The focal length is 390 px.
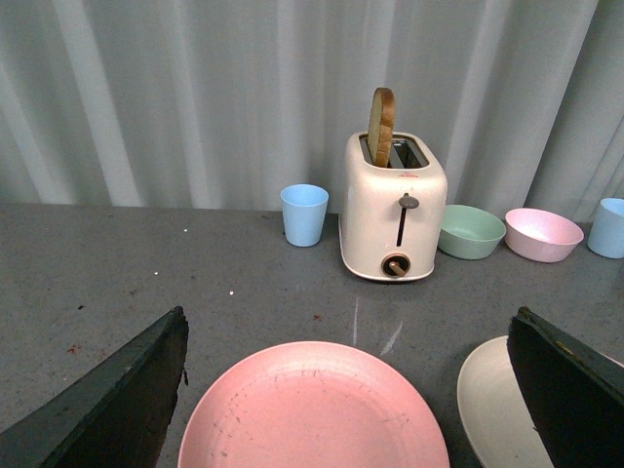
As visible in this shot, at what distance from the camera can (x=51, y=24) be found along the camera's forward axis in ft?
1.95

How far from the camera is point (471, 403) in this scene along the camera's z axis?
0.38 m

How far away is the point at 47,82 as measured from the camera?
649 mm

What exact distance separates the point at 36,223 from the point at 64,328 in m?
0.32

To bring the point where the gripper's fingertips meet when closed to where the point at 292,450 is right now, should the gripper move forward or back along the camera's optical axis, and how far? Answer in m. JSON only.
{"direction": "forward", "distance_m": 0.254}

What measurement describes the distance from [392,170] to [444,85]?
24.4 cm

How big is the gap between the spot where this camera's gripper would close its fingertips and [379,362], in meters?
0.34

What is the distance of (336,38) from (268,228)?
0.33m

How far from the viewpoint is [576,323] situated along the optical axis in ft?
1.69

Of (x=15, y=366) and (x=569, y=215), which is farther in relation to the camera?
(x=569, y=215)

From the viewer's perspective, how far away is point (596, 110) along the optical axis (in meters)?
0.63

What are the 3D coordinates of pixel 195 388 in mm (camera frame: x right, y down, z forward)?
(-124, 159, 414)

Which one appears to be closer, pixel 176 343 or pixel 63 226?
pixel 176 343

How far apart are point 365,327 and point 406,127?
37.8 centimetres

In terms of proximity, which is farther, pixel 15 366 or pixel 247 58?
pixel 247 58

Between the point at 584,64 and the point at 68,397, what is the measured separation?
789 mm

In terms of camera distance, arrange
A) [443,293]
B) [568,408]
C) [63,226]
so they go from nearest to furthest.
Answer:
[568,408] < [443,293] < [63,226]

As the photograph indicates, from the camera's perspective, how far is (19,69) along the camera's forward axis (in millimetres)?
618

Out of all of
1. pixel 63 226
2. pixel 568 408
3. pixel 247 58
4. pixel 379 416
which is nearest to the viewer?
pixel 568 408

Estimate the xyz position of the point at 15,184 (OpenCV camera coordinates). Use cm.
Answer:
(-57.0, -10.6, 74.0)

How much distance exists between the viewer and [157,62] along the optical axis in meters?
0.62

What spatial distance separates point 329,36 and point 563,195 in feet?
1.69

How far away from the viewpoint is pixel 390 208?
0.49 meters

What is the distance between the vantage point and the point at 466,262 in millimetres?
625

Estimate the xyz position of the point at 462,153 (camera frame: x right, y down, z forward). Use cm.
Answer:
(27.0, -15.4, 69.4)

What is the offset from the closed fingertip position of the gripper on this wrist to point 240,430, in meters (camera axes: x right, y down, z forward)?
(-0.077, 0.162, 0.270)

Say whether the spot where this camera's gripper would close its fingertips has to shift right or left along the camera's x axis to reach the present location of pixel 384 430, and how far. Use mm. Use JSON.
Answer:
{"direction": "right", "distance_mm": 62}
